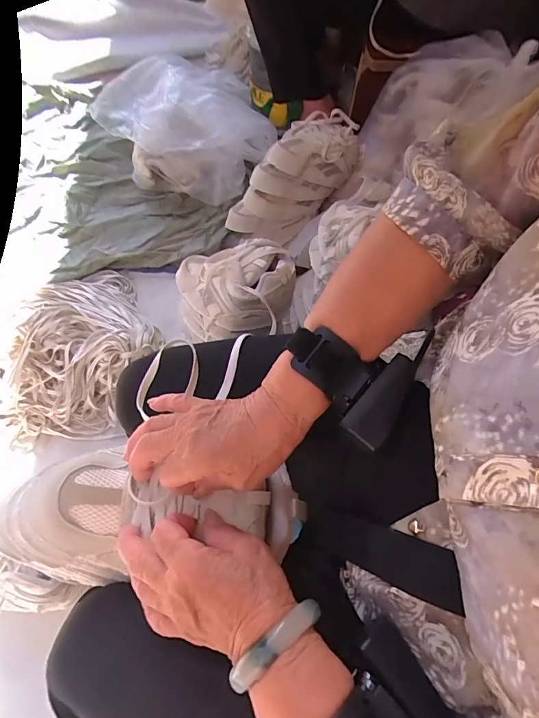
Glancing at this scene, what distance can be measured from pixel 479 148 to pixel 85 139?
4.034 feet

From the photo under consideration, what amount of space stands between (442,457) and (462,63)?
0.927m

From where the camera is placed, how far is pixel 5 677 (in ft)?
2.096

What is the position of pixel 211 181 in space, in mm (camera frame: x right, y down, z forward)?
(-144, -444, 1001)

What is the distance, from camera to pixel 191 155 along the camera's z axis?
95.7 cm

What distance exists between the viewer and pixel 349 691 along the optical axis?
213mm

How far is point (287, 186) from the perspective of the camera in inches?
30.92

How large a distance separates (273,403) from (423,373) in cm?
11.7

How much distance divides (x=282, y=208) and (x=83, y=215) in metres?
0.563

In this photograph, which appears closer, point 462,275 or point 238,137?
point 462,275

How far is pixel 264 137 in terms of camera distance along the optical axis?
1014 millimetres

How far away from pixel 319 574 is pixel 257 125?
3.300ft

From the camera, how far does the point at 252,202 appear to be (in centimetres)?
80.0

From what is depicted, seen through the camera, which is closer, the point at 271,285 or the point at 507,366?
the point at 507,366

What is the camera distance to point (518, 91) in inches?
30.38

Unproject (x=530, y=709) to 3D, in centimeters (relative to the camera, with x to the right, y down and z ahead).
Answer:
(10.2, 13.7, 15.6)

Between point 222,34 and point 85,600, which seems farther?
point 222,34

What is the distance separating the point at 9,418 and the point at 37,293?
277 millimetres

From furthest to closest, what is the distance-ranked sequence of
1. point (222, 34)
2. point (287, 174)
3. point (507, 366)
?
point (222, 34) → point (287, 174) → point (507, 366)

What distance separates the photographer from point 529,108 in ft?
0.718

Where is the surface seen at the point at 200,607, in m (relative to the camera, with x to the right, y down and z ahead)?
(-0.042, 0.153, 0.247)

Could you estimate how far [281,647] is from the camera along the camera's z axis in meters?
0.226

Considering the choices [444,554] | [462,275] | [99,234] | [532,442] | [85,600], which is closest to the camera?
[532,442]
